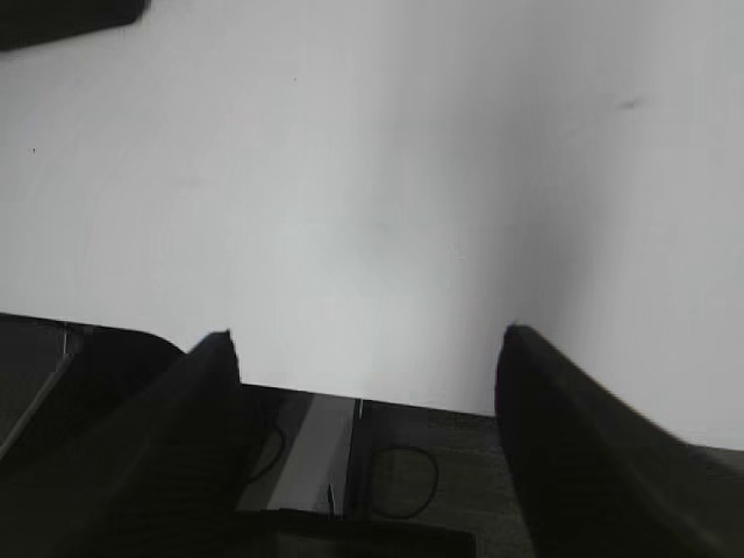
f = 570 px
Determine the axial distance between the fingertips and the bag near (64, 18). Use centimeters.

23.2

Is the bag near (64, 18) left or right of the gripper, and by how much (centimeters)? Use signs: + is left.

+15.5

How far do you have to raise or lower the gripper, in its own frame, to point straight at the bag near (64, 18) (centimeters)? Count down as positive.

-6.3

